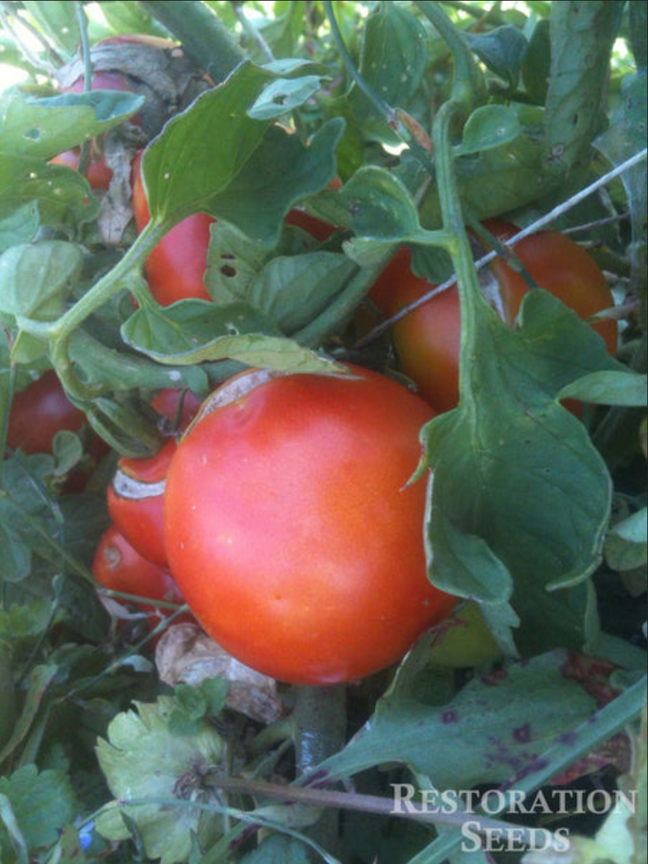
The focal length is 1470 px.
The wilted leaf @ [471, 726] sits 35 cm from the camera.
The depth at the green stem @ [461, 243] is 33 cm.
Given the spot at pixel [142, 500] and the green leaf @ [521, 474], the farther one from the lens is the spot at pixel [142, 500].
The distance separating the green leaf @ [521, 474] and the wilted leaf @ [471, 726] is roughly 6 cm.
The distance between the lens and the spot at pixel [0, 734] is 41 cm.
